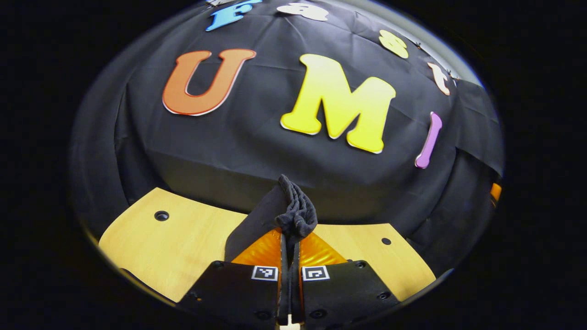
Pick the farther one: the spot at (368, 233) or the spot at (228, 268).
Answer:
spot at (368, 233)
Depth reading at the spot at (378, 115), in meters?
Answer:
0.409
Does the spot at (246, 142) fall at a range of less than 0.18 m from the camera?
Answer:
no
